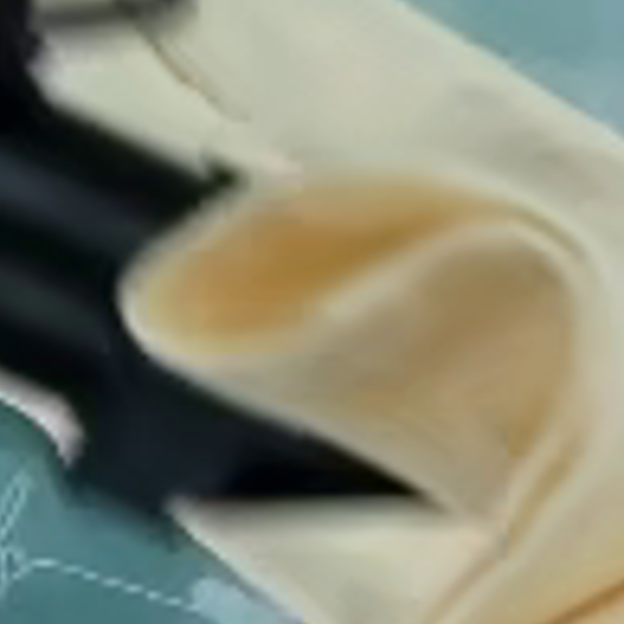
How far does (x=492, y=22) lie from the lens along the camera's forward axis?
42.2 cm

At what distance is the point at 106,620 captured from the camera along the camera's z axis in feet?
1.55

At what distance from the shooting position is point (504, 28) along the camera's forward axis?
420 mm

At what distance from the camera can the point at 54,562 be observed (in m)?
0.48

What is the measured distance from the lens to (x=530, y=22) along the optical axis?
416 millimetres

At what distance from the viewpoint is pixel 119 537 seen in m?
0.47
